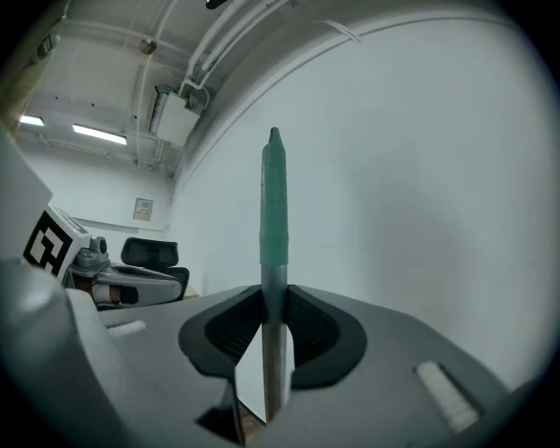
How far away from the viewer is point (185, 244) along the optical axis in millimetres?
1393

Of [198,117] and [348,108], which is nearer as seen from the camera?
[348,108]

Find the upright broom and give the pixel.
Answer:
(274, 202)

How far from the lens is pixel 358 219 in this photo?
291 millimetres

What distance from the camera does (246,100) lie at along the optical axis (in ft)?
2.789

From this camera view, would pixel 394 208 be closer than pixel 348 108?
Yes

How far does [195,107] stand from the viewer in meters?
1.346

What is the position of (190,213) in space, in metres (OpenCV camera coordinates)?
(-1.016, -0.114, 1.369)

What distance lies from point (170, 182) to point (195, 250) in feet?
11.222

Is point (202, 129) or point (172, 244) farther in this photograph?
point (202, 129)

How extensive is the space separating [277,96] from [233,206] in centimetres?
66.8

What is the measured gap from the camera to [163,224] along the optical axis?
3016 millimetres

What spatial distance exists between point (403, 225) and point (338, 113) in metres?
0.381

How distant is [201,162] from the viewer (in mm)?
1423

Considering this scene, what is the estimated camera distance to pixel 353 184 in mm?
305

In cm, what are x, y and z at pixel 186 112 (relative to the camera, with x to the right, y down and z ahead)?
(-128.6, -154.0, 131.7)

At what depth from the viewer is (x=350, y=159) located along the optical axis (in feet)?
1.022

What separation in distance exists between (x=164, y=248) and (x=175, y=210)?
2.219m
